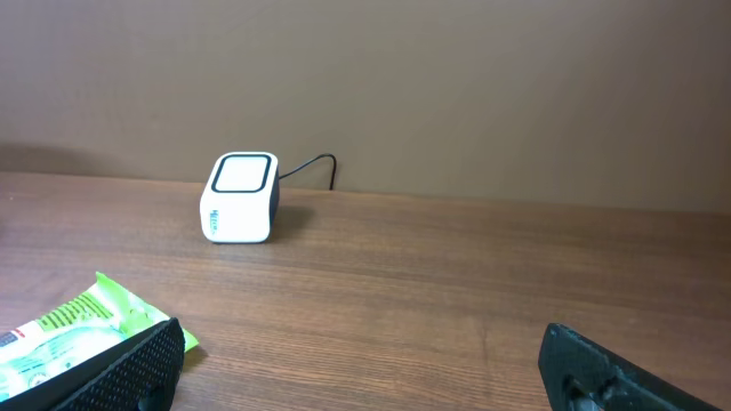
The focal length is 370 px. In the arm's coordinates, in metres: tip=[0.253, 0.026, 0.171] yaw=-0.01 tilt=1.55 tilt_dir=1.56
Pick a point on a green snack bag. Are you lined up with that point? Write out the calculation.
Green snack bag: pixel (107, 314)
Spot straight below the gripper: below the picture
Error right in the picture: about -0.231 m
Error up in the picture: about 0.187 m
Picture right, in the arm's axes = (cos(yaw), sin(yaw)) = (cos(-0.01), sin(-0.01)) = (1.000, -0.010)
Picture up, in the arm's axes = (-sin(yaw), cos(yaw)) = (0.010, 1.000)
Move = error right * picture right + error up * picture up = -0.231 * (1.000, -0.010) + 0.187 * (0.010, 1.000) = (-0.229, 0.189) m
Goal = tip + move = (0.253, 0.026) + (-0.229, 0.189) = (0.024, 0.215) m
Distance to move = sqrt((-0.229)^2 + 0.189^2) = 0.297 m
Lined up (within 0.02 m)? 0.297 >= 0.02, so no
